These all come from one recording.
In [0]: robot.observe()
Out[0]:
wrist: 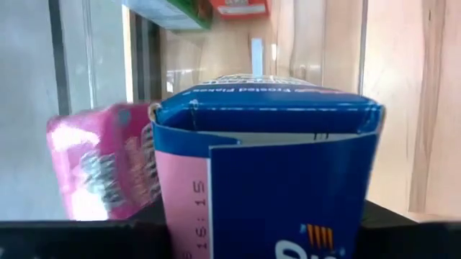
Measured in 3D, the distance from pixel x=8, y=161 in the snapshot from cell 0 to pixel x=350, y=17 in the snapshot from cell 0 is 2070 millimeters.
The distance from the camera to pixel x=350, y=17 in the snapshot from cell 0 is 188 millimeters.
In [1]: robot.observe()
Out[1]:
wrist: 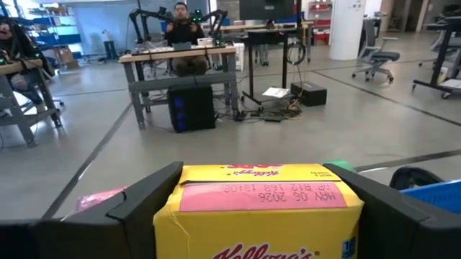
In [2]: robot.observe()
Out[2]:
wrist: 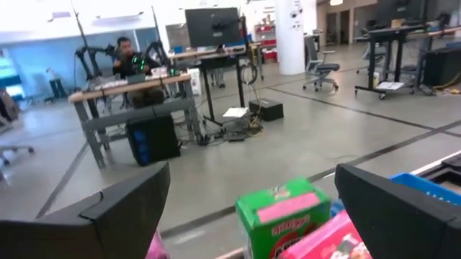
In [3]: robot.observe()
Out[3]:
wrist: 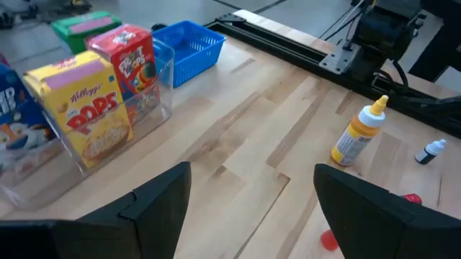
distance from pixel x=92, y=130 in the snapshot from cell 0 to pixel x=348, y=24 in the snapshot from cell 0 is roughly 199 millimeters
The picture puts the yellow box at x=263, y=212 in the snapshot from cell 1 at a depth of 75 millimeters.
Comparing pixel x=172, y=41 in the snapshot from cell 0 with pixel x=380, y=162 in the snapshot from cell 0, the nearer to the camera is pixel x=380, y=162 in the snapshot from cell 0.
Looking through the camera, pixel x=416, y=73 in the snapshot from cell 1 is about 4140 millimeters away.
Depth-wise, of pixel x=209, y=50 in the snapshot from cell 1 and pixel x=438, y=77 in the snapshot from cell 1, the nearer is pixel x=209, y=50 in the snapshot from cell 1.
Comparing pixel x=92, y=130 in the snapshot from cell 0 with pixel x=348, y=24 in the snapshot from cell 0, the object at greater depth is pixel x=348, y=24 in the snapshot from cell 0.
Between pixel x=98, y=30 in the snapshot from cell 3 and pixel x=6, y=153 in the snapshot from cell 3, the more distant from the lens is pixel x=98, y=30 in the snapshot from cell 3.
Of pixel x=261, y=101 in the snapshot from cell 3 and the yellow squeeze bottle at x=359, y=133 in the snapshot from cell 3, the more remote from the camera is pixel x=261, y=101 in the snapshot from cell 3.
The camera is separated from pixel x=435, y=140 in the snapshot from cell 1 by 2127 millimeters.
